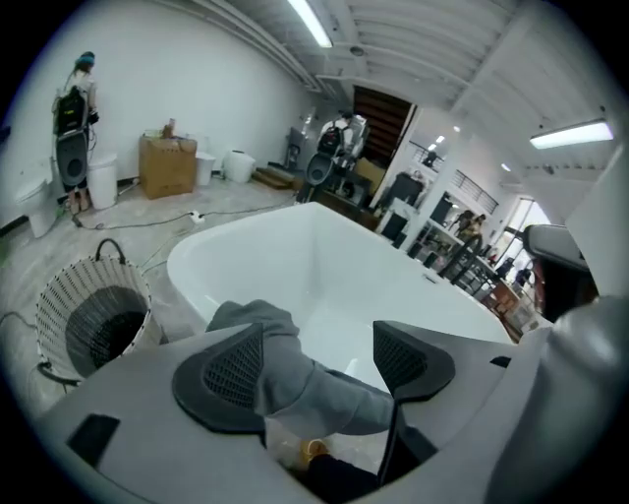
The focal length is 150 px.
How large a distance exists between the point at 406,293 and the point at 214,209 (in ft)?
6.040

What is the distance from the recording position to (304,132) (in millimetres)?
3562

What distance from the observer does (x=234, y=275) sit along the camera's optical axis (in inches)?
14.07

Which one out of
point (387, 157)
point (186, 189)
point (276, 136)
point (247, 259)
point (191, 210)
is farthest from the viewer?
point (387, 157)

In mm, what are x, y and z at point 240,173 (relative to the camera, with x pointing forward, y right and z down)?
(2277, -1393, -1376)

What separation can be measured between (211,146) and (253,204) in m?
1.461

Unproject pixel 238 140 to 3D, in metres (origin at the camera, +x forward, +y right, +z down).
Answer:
(2.214, -1.521, -2.095)

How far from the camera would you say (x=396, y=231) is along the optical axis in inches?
87.69

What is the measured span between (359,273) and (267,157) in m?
3.668

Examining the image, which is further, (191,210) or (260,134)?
(260,134)

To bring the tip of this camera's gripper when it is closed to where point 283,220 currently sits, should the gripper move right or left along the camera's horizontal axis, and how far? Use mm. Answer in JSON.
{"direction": "left", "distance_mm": 140}

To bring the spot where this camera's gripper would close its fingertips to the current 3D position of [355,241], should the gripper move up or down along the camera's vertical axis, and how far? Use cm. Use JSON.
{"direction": "up", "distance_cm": 10.3}

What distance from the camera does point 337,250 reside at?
0.765m

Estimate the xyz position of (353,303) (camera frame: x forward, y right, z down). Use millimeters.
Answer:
(795, 190, 291)

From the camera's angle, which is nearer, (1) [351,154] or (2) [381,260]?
(2) [381,260]

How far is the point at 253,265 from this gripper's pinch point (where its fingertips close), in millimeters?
383

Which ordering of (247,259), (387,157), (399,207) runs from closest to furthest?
1. (247,259)
2. (399,207)
3. (387,157)

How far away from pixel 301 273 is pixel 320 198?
2439 millimetres

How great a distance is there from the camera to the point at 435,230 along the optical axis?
2.282m

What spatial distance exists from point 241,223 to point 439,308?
3.243 ft

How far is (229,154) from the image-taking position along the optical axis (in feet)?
7.022

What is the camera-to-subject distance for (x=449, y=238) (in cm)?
210.2

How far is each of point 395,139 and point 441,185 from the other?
187.2cm

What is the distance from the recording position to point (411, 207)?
2.020m

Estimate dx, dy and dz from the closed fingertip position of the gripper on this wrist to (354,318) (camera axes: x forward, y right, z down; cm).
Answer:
(69.7, 19.4, 33.3)

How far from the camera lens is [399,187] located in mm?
2565

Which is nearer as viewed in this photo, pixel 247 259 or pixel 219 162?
pixel 247 259
